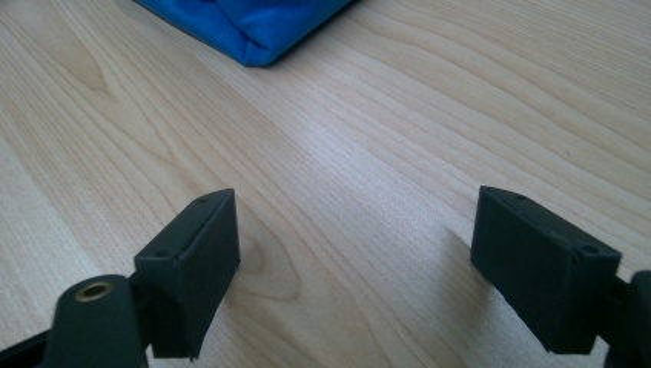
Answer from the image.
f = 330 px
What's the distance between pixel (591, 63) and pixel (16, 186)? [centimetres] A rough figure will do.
23 centimetres

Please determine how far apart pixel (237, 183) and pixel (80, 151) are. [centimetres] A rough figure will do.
6 centimetres

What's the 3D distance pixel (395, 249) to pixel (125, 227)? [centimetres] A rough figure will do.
9 centimetres

